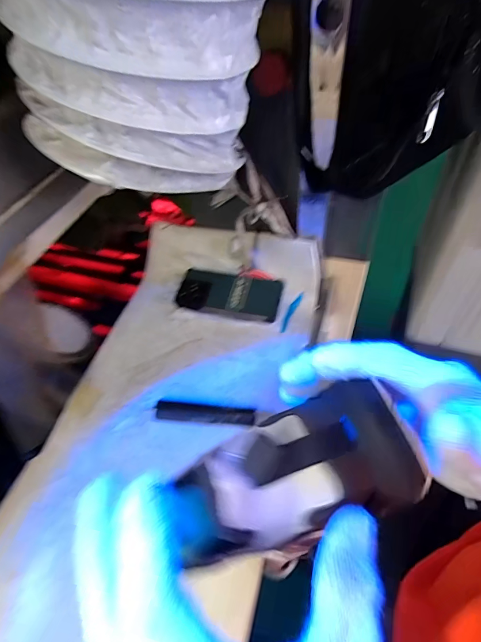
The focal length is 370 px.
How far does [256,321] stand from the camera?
1.844 feet

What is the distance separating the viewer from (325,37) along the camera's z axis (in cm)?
37.8

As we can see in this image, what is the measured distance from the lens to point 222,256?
623 millimetres

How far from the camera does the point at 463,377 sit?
23.0 centimetres

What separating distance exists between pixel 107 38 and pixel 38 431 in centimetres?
43.0

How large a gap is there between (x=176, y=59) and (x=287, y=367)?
0.234 meters

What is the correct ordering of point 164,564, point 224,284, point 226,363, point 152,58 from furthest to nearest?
point 224,284
point 226,363
point 152,58
point 164,564

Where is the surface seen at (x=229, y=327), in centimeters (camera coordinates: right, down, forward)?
(-1.6, 0.9, 56.3)

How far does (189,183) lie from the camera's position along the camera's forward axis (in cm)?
36.6

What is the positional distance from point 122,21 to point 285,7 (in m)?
0.192

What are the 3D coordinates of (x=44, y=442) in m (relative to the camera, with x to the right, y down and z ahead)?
(-0.245, 0.152, 0.466)

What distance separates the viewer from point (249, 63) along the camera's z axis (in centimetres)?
30.4

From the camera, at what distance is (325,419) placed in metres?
0.215

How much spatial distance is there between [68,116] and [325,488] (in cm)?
33.6

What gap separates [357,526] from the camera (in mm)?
183

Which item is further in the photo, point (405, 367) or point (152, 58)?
point (152, 58)

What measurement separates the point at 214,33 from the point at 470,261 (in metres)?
0.563

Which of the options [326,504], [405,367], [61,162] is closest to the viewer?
[326,504]

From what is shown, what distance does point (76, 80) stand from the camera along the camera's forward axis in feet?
0.937

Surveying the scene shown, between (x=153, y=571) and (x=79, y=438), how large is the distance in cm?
37.0

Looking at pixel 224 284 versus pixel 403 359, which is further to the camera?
pixel 224 284

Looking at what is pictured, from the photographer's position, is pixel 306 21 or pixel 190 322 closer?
pixel 306 21

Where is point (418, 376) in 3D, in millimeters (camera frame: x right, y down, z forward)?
(109, 34, 227)
